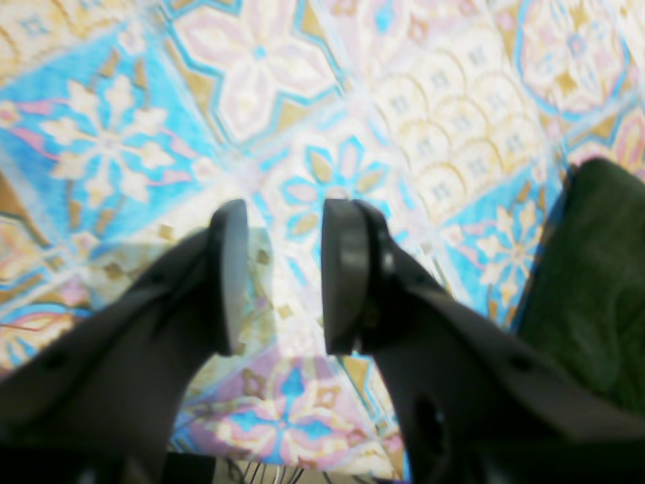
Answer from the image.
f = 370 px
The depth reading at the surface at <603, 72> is 24.6 centimeters.
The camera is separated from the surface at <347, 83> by 20.7 centimeters.
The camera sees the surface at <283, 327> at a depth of 20.7 centimeters.
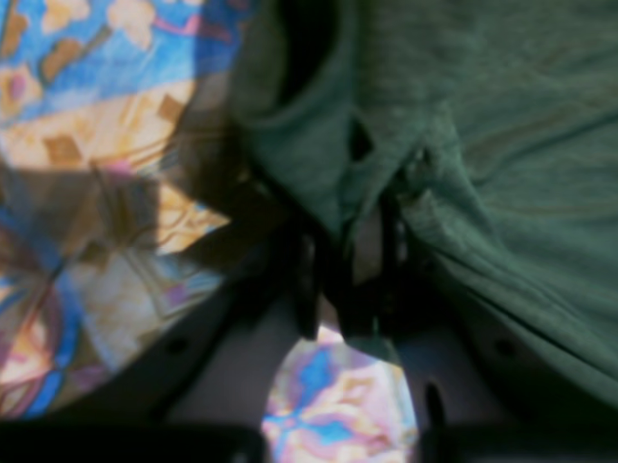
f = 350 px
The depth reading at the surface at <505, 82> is 14.1 centimeters.
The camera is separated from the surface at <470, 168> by 13.9 centimeters.
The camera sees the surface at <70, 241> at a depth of 12.7 centimeters.
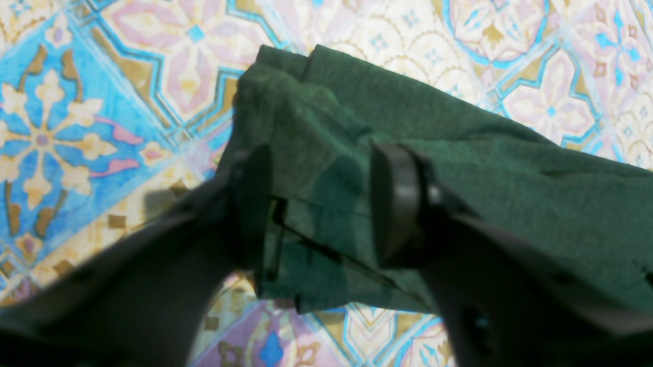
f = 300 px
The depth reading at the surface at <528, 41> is 21.1 centimeters.
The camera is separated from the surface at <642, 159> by 24.2 centimeters.
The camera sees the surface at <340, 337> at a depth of 18.9 centimeters.
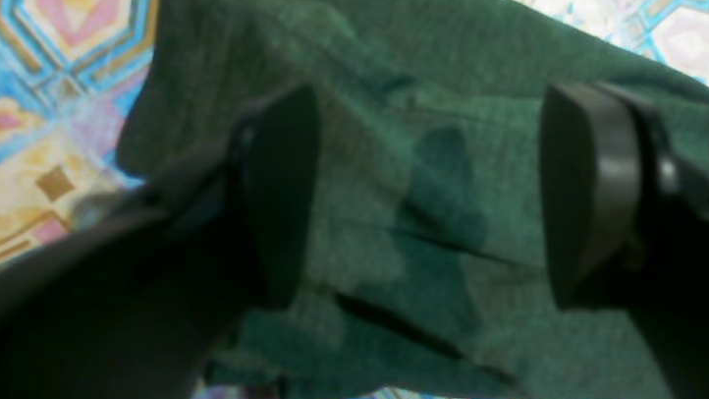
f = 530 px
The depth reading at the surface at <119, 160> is 17.5 centimeters.
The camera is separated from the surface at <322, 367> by 17.3 centimeters.
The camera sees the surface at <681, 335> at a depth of 7.5 centimeters.
